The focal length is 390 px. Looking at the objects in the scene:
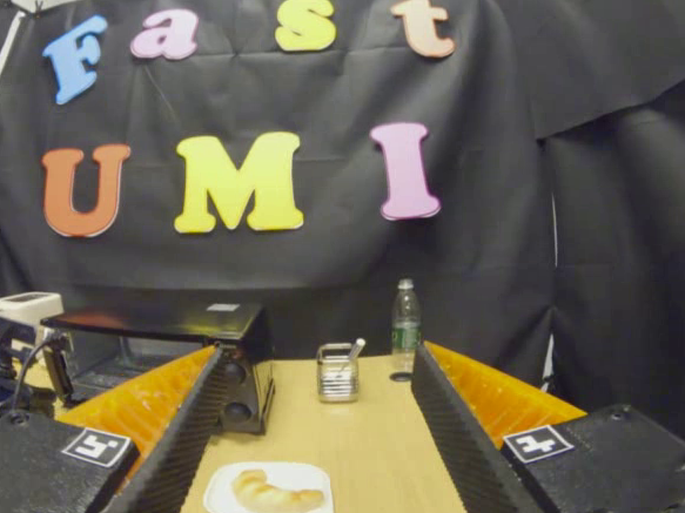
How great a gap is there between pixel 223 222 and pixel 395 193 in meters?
0.477

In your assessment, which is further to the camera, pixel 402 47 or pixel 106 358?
pixel 402 47

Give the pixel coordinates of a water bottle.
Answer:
[404,326]

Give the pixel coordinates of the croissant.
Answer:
[276,492]

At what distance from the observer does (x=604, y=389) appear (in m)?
0.729

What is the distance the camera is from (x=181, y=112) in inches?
38.14

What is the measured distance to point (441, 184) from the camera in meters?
1.007

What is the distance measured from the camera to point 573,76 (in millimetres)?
753

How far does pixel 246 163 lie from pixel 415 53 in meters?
0.670

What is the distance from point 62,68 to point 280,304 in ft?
3.984

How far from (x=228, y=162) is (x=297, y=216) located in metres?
0.268

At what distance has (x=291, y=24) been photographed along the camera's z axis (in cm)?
100.5

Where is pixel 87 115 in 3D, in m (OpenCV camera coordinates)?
(-0.824, -0.489, 0.924)

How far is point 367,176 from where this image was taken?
0.999 m

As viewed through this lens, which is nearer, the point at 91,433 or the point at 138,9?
the point at 91,433

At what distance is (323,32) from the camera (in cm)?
101.2

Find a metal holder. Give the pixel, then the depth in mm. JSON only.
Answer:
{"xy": [336, 373], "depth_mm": 665}

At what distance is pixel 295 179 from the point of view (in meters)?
1.005

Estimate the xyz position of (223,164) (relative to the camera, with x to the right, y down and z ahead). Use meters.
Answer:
(-0.335, -0.288, 0.992)
